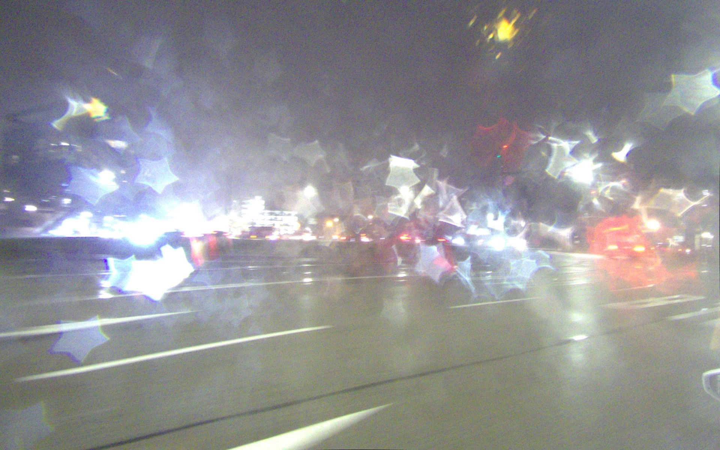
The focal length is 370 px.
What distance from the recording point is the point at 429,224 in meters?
65.4

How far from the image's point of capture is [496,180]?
88.3 ft

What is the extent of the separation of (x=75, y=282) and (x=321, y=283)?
18.1 feet

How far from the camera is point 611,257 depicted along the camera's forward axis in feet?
89.8

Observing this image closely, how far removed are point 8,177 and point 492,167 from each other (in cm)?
5903

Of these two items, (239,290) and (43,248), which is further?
(43,248)

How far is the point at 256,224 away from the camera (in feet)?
203

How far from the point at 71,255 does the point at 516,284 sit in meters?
15.5

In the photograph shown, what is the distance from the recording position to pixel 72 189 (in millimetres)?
57507

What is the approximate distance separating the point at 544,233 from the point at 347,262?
5198 cm

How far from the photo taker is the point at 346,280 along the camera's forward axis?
9795 millimetres

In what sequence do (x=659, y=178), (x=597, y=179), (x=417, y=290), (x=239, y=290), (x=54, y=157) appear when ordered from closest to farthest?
(x=239, y=290) → (x=417, y=290) → (x=597, y=179) → (x=54, y=157) → (x=659, y=178)

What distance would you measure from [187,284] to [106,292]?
157cm

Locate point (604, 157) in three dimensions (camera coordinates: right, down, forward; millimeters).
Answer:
(15647, -4363, 23897)

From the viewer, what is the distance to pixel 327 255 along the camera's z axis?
17157 mm

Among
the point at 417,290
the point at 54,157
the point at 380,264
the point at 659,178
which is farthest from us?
the point at 659,178

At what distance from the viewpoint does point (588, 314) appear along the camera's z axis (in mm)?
6819

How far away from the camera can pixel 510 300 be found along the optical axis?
8.06 metres

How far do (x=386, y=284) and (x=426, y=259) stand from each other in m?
8.72

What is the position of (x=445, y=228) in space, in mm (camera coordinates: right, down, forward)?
(6268, 42, 27990)

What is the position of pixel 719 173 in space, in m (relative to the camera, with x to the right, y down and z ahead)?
(21.20, -3.07, 21.92)

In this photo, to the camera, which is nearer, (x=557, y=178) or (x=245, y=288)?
(x=245, y=288)
